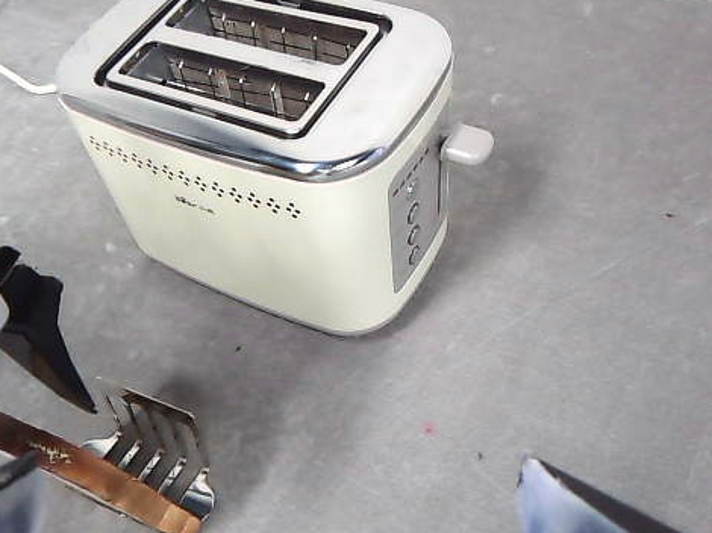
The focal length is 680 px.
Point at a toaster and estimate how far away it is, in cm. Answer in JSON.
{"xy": [268, 137], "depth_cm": 37.5}
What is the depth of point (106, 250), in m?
0.602
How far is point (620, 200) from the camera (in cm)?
53.7
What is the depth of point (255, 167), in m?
0.376
